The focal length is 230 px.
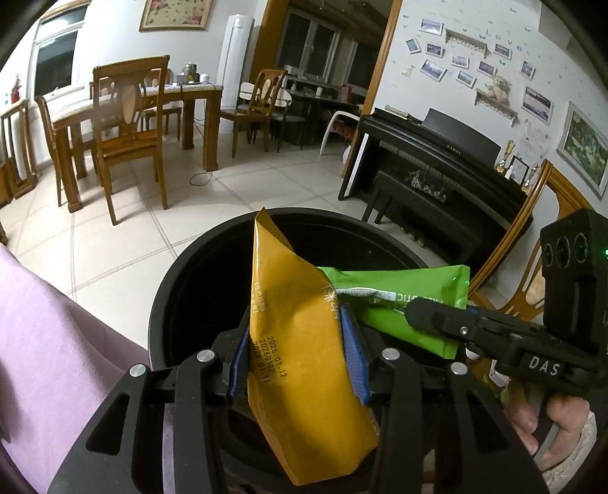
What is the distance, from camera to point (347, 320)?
0.10m

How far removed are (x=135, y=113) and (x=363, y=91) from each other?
483.8cm

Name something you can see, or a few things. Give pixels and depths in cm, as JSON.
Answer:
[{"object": "black trash bin", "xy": [182, 274], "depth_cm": 18.0}, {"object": "tiled floor", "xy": [125, 243], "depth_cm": 116.5}]

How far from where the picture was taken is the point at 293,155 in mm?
2730

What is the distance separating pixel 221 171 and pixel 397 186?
1.57 m

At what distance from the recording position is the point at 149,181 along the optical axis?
1.72m

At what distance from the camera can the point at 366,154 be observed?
191.6 centimetres

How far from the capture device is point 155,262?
1.13 metres

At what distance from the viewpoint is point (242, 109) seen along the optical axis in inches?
99.57

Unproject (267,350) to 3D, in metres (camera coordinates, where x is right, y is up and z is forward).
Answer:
(-0.013, -0.040, 0.093)

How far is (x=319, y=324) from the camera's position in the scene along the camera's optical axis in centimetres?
10.1

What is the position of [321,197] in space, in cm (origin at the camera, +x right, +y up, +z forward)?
(20.6, 51.1, 206.4)

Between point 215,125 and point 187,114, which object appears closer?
point 215,125

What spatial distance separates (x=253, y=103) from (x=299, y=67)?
2.22 meters

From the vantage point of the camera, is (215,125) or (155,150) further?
(215,125)

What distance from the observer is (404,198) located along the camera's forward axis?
1.34m

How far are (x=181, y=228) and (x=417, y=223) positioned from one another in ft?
5.76

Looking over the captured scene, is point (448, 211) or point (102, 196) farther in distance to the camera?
point (102, 196)
